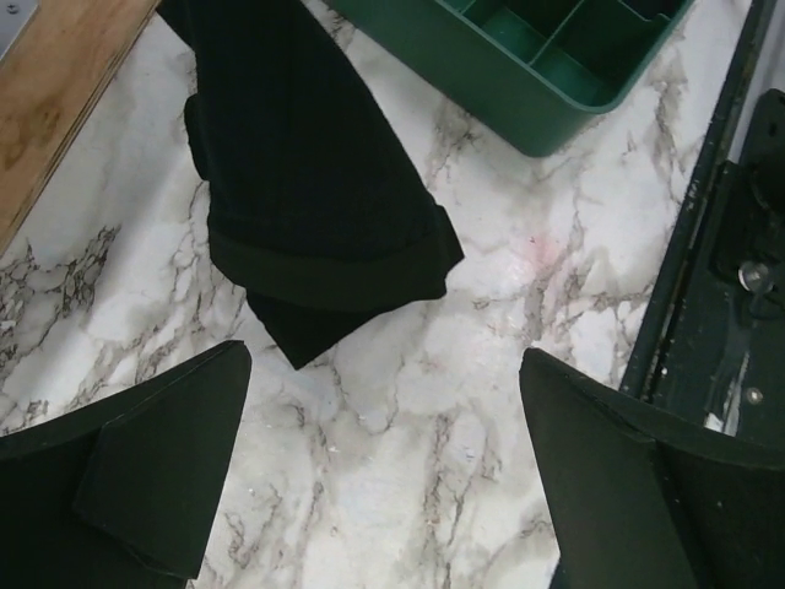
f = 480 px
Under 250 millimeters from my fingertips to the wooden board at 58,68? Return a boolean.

False

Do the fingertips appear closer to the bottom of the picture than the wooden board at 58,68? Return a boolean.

True

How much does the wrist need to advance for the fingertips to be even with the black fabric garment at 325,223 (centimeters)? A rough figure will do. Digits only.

6

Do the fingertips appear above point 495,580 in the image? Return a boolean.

True

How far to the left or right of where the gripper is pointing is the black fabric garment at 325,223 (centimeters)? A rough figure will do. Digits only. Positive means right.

-2

